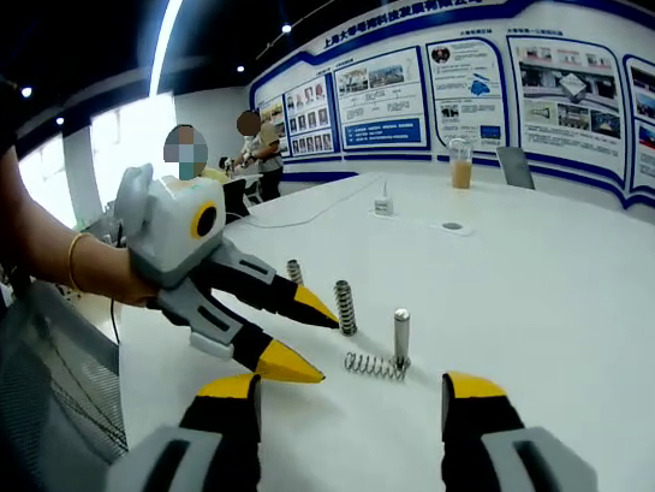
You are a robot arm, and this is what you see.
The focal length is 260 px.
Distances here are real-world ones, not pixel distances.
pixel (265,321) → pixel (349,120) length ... 2.92 meters
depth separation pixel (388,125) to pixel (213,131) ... 1.80 meters
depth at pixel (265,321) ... 0.28 meters
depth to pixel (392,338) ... 0.23 meters
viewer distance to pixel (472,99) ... 1.58 meters
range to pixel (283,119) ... 3.69 meters
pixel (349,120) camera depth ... 2.72 meters
